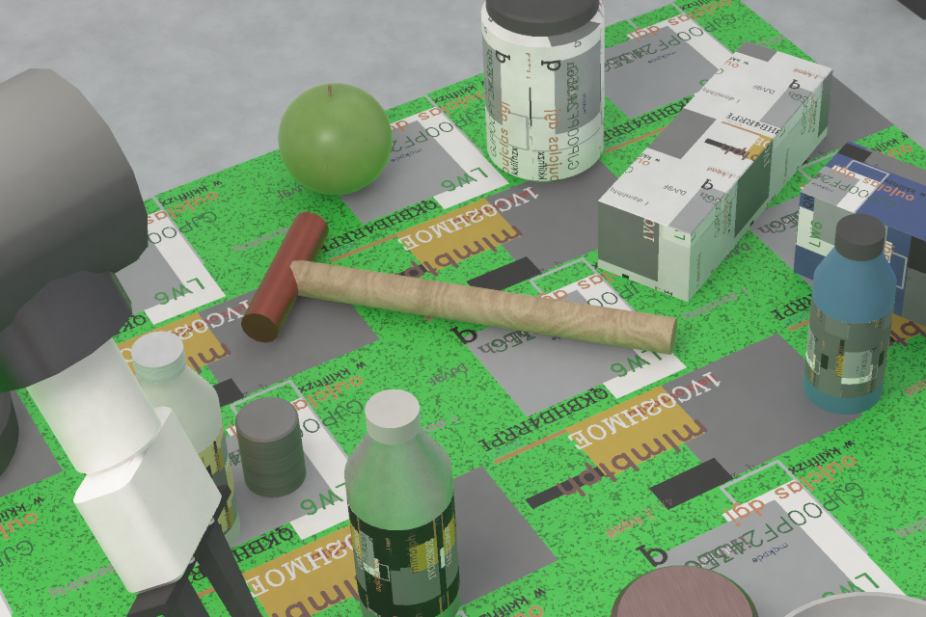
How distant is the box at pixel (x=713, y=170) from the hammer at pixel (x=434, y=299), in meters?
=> Roughly 0.21 m in a straight line.
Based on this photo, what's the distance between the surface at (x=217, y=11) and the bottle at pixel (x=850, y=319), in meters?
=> The distance is about 1.98 m.
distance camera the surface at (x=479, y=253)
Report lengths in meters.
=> Roughly 1.46 m.
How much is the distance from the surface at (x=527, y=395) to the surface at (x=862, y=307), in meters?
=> Best guess: 0.23 m.
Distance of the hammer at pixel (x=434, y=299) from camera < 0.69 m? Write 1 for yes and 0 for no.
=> 0
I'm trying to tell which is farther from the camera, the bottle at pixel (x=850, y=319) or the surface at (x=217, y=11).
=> The surface at (x=217, y=11) is the farther one.
